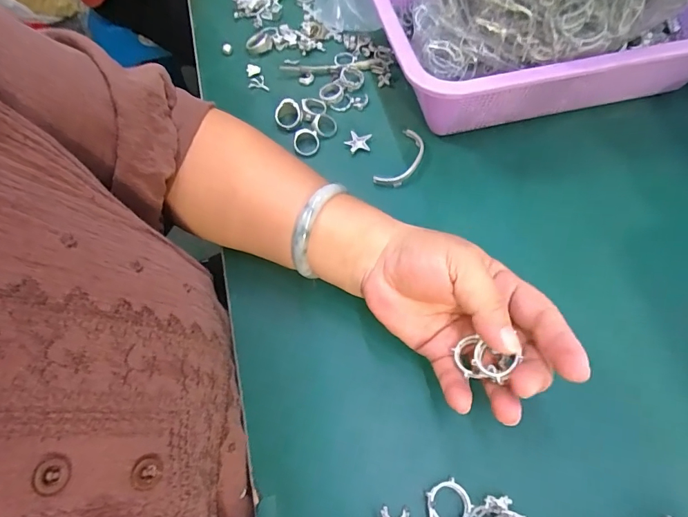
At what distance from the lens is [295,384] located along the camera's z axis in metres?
0.29

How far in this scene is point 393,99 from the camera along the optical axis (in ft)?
1.34

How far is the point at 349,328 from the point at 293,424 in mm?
75

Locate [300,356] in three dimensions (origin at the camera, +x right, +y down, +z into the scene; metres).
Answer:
(-0.032, 0.070, 0.303)

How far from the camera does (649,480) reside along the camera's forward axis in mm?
249

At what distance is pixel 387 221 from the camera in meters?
0.27

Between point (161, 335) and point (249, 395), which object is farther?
point (249, 395)

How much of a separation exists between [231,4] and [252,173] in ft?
1.00

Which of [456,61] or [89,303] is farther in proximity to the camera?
[456,61]

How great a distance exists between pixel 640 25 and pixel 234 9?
0.40 m

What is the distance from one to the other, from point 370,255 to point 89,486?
0.18m

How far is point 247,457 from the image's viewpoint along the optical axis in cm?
27.2

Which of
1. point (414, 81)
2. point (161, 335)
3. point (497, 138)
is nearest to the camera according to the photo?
point (161, 335)

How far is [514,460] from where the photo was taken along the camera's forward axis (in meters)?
0.26

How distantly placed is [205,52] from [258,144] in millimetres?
223

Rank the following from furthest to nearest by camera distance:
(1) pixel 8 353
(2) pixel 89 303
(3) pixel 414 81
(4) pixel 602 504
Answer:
(3) pixel 414 81
(4) pixel 602 504
(2) pixel 89 303
(1) pixel 8 353

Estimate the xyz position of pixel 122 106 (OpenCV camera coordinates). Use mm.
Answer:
(-130, -89, 246)

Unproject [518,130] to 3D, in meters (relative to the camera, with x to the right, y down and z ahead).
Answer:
(0.159, -0.117, 0.385)

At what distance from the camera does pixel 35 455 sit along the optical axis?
160 millimetres

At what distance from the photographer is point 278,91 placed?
16.59 inches

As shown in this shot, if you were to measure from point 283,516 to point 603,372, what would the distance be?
0.22 meters

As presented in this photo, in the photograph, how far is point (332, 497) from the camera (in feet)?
0.85

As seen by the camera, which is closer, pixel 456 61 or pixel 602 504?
pixel 602 504
